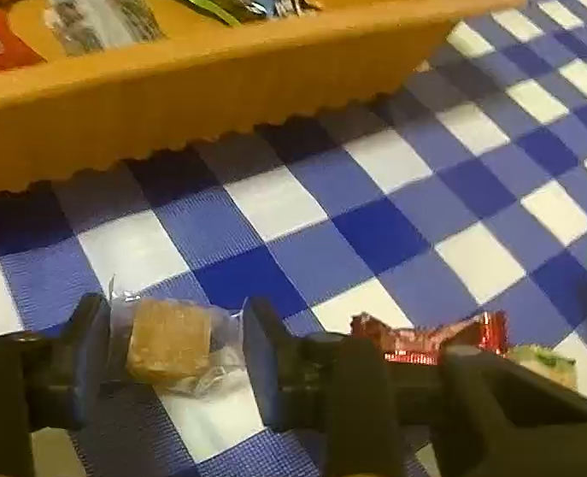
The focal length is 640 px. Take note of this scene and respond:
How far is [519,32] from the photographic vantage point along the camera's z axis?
355 millimetres

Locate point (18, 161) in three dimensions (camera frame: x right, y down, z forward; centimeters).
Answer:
(-8.7, -2.3, 18.7)

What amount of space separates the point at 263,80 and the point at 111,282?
85 millimetres

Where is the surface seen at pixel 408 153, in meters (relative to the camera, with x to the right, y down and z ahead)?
(0.048, -0.034, 0.261)

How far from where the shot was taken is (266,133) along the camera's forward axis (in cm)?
25.0

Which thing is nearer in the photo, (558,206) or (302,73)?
(302,73)

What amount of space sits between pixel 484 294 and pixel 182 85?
127 millimetres

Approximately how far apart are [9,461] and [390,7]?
0.189 m

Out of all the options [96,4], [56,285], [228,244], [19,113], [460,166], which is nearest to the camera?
[19,113]

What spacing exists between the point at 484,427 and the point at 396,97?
22.5 centimetres

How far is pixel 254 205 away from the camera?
0.225 meters

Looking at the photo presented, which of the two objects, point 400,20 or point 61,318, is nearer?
point 61,318

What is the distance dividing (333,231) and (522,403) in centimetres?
14.1

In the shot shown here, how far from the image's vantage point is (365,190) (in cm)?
24.1

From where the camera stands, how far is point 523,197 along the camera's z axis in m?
0.259

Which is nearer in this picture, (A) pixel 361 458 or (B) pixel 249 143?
(A) pixel 361 458

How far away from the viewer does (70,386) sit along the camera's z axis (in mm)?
92

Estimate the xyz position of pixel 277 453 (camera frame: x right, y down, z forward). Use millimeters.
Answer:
(-3, 60, 171)

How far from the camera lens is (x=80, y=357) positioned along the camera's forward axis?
0.102 m

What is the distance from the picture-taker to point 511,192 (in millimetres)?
259

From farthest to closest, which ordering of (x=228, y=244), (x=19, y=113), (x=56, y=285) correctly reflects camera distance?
(x=228, y=244) → (x=56, y=285) → (x=19, y=113)

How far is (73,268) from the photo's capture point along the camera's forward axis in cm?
19.3

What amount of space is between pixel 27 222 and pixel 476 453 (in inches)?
6.61
